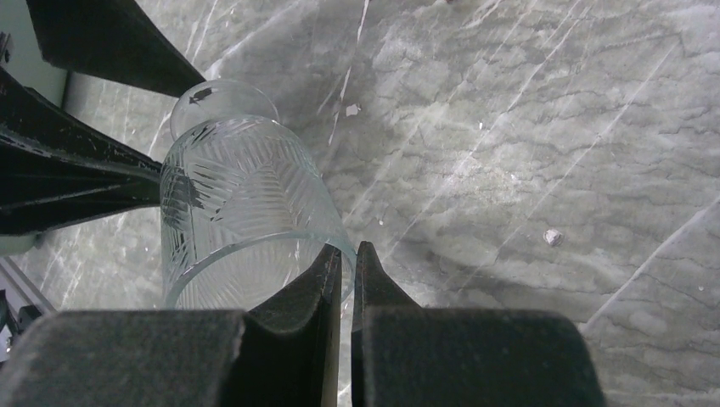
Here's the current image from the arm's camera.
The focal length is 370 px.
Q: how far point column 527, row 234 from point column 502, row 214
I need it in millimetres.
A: That's roughly 13 millimeters.
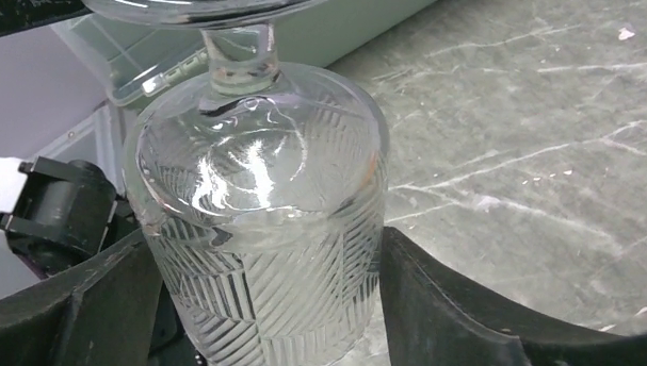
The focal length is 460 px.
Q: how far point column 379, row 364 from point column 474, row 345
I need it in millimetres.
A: That's roughly 282 millimeters.
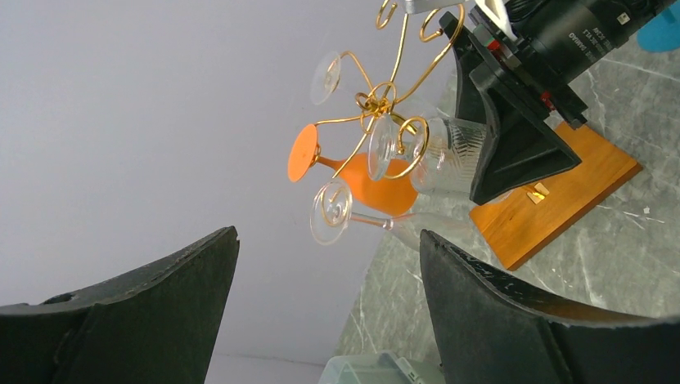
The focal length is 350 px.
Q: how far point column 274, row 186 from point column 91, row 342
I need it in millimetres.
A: That's roughly 640 millimeters.
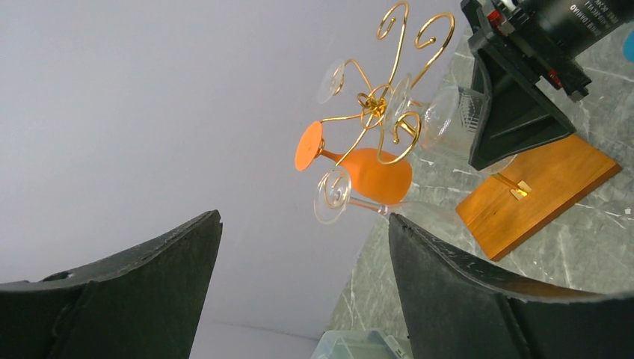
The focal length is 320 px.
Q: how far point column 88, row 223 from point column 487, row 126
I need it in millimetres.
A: That's roughly 689 millimeters.
